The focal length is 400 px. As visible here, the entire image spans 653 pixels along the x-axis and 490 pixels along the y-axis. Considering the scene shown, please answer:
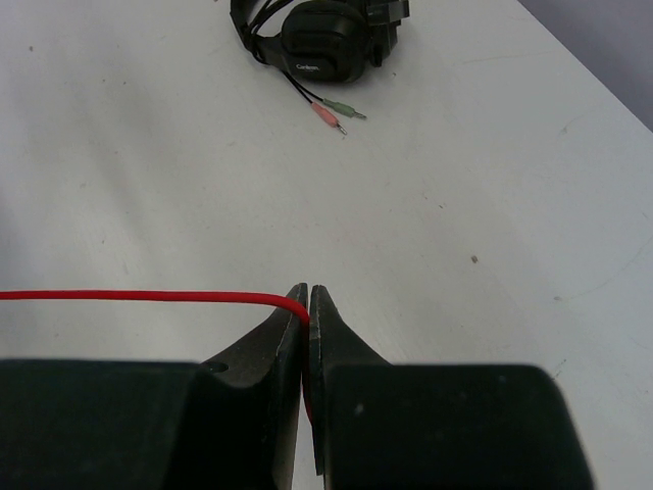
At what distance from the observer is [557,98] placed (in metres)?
0.39

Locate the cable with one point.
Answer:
(144, 296)

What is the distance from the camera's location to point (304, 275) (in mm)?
350

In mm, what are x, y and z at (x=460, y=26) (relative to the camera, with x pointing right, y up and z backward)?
(144, 243, -427)

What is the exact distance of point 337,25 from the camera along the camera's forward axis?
1.130 ft

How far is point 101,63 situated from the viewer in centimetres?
43.8

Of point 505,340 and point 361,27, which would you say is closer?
point 505,340

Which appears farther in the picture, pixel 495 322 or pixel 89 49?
pixel 89 49

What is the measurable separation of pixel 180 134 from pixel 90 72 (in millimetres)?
140

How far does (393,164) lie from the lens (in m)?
0.38

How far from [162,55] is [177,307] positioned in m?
0.28

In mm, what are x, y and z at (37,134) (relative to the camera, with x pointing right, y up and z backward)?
(-303, 122, -413)

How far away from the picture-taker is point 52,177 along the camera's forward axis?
1.299 feet

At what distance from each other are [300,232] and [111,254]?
0.18m

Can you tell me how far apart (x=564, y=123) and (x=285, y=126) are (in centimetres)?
27.3

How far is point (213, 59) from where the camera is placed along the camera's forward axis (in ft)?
1.41

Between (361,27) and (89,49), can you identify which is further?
(89,49)

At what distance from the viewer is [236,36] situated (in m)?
0.44
